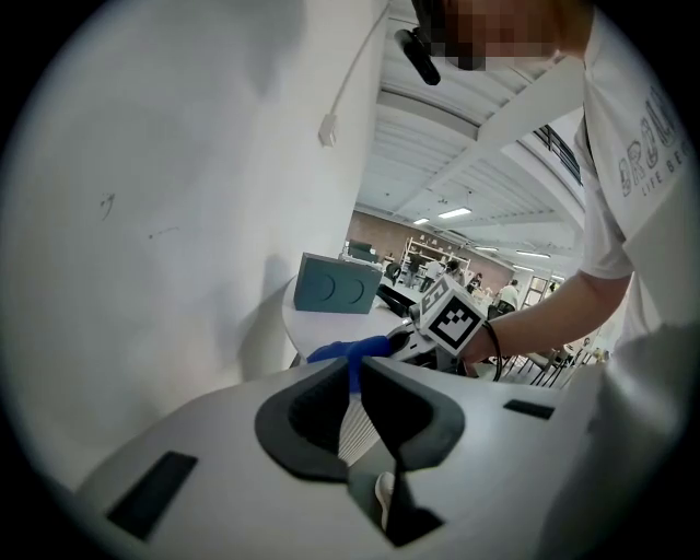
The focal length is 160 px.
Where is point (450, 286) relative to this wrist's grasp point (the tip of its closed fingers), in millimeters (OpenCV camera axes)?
(121, -44, 85)

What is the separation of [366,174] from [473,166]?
222.3 cm

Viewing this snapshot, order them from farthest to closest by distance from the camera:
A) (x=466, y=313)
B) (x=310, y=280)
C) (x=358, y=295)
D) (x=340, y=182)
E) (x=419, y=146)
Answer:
(x=419, y=146) > (x=340, y=182) > (x=358, y=295) > (x=310, y=280) > (x=466, y=313)

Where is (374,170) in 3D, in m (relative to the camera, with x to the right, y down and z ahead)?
(0.512, -2.293, 3.090)

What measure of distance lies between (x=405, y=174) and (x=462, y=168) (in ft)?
4.189

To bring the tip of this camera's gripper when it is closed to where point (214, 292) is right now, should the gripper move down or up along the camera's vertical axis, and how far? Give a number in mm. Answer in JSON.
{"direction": "up", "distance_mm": 28}

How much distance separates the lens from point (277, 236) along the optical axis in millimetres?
448

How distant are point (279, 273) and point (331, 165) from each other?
1.921 ft

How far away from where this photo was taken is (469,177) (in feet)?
6.997

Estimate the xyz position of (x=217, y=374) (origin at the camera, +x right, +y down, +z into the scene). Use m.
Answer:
(-0.301, 0.217, 0.282)

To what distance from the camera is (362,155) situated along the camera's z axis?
1586mm

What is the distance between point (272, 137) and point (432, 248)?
573.7 cm

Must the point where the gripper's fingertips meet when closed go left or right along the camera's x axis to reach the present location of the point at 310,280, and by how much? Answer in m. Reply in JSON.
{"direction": "left", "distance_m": 0.110}

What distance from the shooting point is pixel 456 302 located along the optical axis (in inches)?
7.29

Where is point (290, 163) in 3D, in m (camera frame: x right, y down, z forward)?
(-0.158, -0.305, 0.371)

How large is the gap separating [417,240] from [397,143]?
3682 mm

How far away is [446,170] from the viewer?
83.83 inches

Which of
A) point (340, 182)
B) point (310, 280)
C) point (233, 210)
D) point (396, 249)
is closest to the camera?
point (233, 210)

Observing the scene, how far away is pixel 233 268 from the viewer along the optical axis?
0.298 metres

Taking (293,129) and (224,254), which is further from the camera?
(293,129)

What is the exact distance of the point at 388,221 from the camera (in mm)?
5361

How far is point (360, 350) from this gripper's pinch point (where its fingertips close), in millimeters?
144

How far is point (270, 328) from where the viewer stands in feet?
1.851

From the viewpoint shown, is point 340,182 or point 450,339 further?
point 340,182

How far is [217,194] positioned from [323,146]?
508 mm

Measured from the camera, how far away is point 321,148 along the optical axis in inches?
20.24

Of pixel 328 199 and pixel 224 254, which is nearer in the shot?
pixel 224 254
